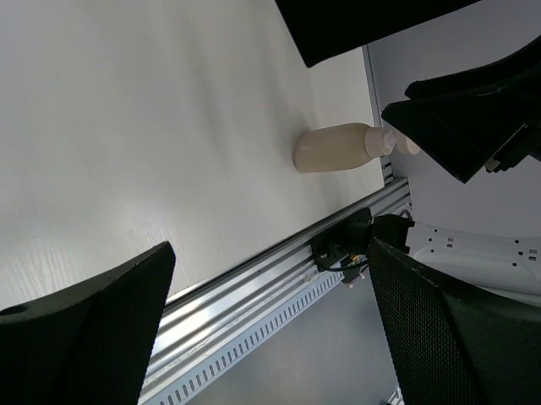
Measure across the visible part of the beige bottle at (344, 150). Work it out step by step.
True size: about 7.4 cm
Edges: (339, 125), (348, 169)
Apparent size = sqrt((348 - 339)^2 + (169 - 125)^2) = 45 px
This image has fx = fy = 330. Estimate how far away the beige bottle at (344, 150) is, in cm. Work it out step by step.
Distance = focal length * true size / apparent size = 330 * 7.4 / 45 = 54.3 cm
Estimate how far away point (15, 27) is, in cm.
32.7
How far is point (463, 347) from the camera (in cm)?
7.2
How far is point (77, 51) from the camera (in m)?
0.363
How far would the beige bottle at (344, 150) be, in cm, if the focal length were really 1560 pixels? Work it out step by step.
Distance = focal length * true size / apparent size = 1560 * 7.4 / 45 = 256.5 cm
